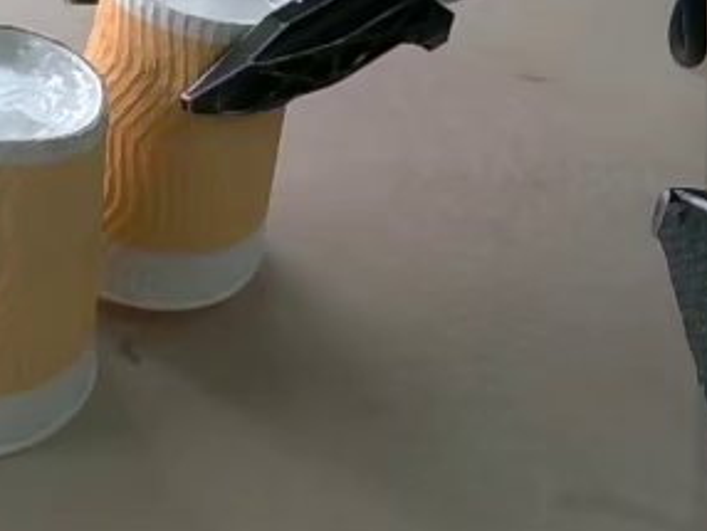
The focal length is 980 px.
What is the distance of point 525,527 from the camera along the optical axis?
0.257m

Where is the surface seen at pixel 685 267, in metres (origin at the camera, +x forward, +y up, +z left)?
(0.100, 0.000, -0.032)

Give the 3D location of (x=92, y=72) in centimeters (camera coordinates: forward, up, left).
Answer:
(20.9, 4.2, 5.7)

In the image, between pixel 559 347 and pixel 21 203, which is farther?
pixel 559 347

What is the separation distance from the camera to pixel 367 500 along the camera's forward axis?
0.812ft

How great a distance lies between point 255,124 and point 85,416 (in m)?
0.088

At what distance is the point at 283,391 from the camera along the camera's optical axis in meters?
0.267

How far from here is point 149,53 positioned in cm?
23.5

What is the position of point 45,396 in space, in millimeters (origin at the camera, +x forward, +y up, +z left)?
(226, -31, 72)

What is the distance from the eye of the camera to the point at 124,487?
22.6 cm

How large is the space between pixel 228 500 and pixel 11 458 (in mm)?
51

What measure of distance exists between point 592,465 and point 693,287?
0.193 meters

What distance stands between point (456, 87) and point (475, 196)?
8.5 centimetres

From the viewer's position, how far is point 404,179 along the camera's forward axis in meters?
0.373

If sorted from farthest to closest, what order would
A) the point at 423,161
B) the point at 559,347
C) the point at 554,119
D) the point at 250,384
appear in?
the point at 554,119, the point at 423,161, the point at 559,347, the point at 250,384

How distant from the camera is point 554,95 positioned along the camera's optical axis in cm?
46.8

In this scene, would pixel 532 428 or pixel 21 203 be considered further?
pixel 532 428

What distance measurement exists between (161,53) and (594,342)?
0.565ft

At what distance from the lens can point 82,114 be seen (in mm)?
199

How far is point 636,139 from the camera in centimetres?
45.3

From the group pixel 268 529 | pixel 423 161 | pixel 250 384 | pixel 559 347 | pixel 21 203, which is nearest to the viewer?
pixel 21 203

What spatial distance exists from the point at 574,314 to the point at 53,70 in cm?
19.7
